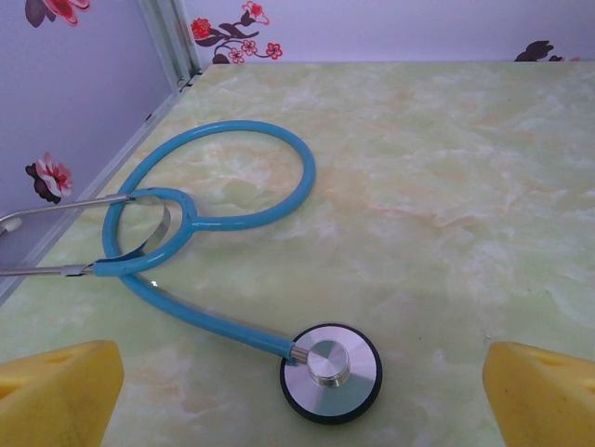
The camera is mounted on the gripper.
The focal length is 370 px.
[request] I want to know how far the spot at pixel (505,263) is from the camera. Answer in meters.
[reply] 0.197m.
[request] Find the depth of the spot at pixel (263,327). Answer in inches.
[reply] 7.4in.
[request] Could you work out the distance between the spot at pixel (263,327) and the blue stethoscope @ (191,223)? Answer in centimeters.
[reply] 7.6cm.
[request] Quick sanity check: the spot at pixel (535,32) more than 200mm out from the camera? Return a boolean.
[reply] True
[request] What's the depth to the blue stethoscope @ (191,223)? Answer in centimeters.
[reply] 21.6cm.
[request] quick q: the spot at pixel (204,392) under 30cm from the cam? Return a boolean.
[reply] True
